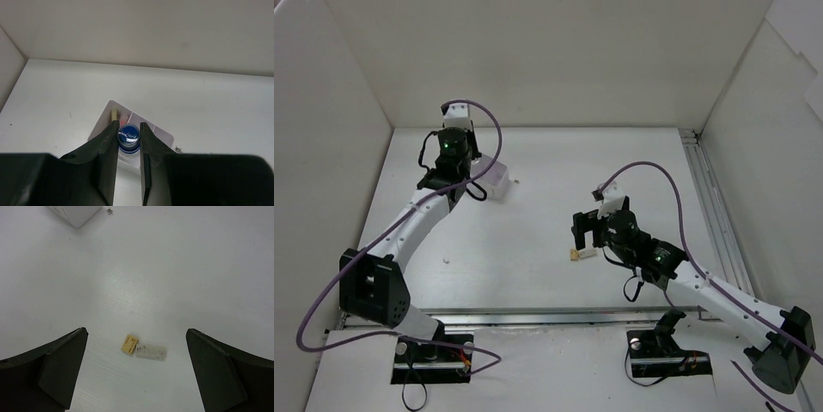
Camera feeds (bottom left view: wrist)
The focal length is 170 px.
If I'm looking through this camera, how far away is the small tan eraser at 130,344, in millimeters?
314 mm
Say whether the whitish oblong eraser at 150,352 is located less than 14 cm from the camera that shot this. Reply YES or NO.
NO
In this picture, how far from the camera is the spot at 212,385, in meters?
0.097 m
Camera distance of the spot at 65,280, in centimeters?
37.5 cm
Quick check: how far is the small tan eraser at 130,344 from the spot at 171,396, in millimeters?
117 mm
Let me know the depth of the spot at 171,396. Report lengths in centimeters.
29.3 cm
